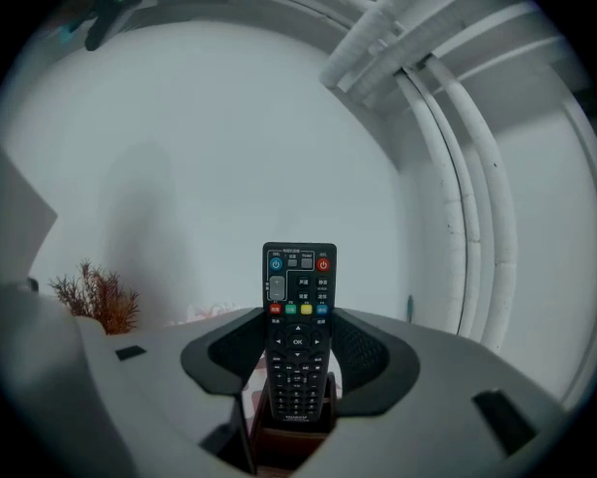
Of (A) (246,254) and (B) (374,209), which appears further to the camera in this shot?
(B) (374,209)

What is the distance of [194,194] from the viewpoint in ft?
1.108

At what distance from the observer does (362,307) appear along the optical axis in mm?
565

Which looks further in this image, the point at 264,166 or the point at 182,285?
the point at 264,166

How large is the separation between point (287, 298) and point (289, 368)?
59 mm

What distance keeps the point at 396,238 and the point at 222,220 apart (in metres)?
0.799

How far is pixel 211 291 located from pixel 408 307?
1.023 metres

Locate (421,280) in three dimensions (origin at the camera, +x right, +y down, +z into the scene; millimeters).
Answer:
(706, 236, 684)

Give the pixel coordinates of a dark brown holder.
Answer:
(292,446)

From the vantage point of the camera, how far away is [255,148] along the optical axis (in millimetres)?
418

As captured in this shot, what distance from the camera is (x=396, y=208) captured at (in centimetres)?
72.3

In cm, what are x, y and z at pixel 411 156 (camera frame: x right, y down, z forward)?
(69.9, -51.0, 70.2)

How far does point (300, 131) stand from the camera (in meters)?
0.496

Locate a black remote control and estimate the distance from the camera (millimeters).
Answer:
(297, 330), 94 millimeters

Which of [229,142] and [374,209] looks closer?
[229,142]

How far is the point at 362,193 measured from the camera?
1.990 feet

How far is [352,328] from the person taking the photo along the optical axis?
2.78 inches

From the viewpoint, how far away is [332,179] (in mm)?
538

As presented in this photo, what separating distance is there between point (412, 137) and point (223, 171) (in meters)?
1.069
